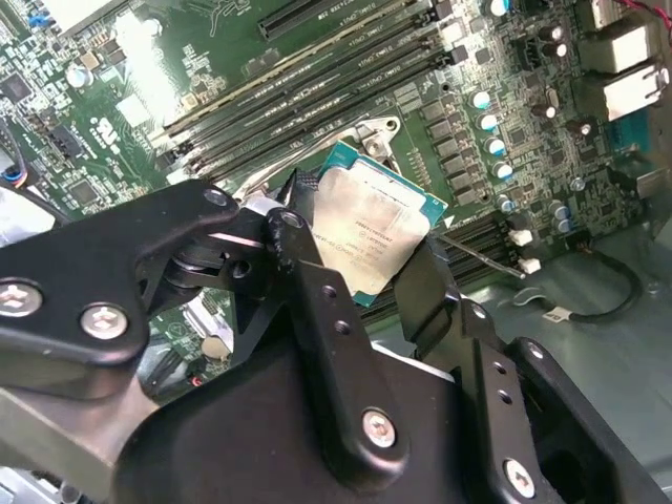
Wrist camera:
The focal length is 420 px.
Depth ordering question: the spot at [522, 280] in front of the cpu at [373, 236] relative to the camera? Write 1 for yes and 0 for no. 0
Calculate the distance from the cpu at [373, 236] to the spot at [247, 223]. 5.3 cm
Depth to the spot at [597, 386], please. 18.3 cm
